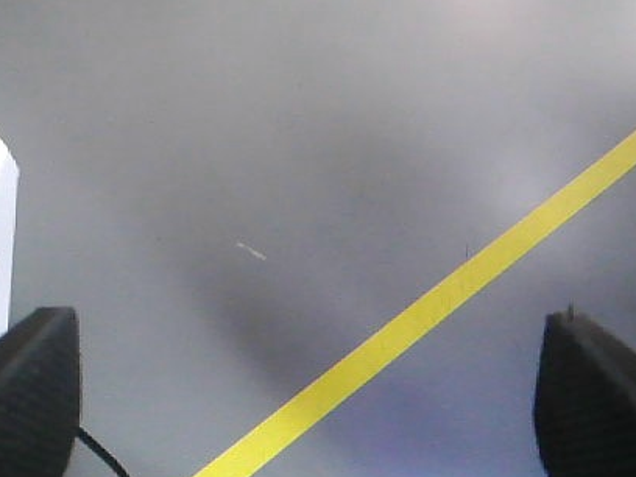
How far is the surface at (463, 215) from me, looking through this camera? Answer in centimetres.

142.6 cm

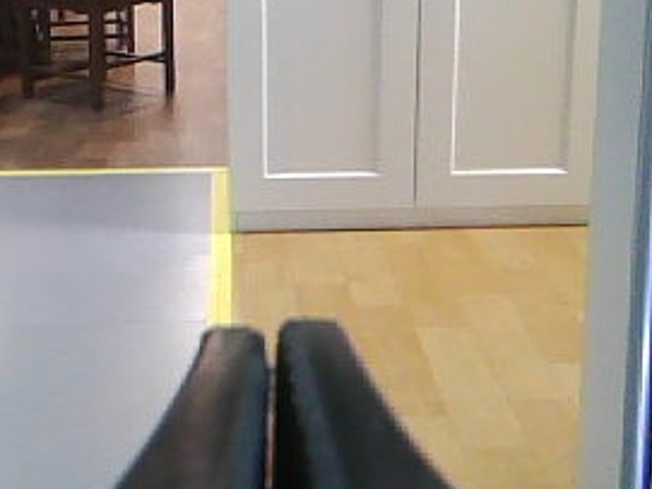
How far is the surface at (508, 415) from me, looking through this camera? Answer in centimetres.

214.4 cm

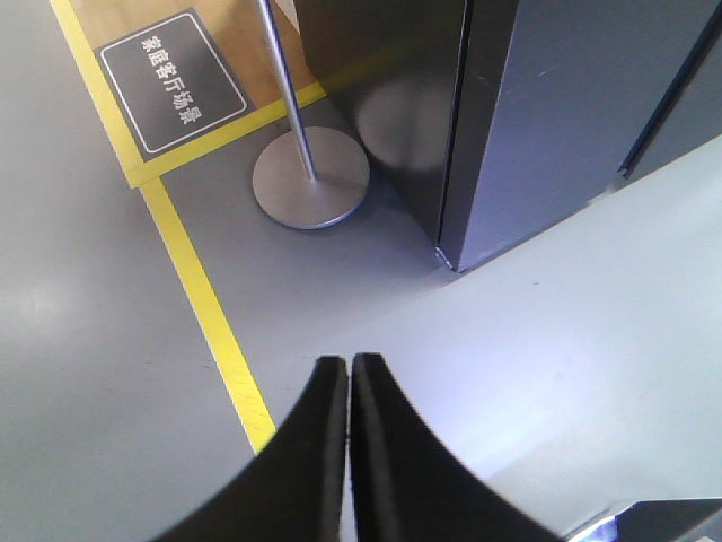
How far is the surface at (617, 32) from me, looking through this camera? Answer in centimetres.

68.0 cm

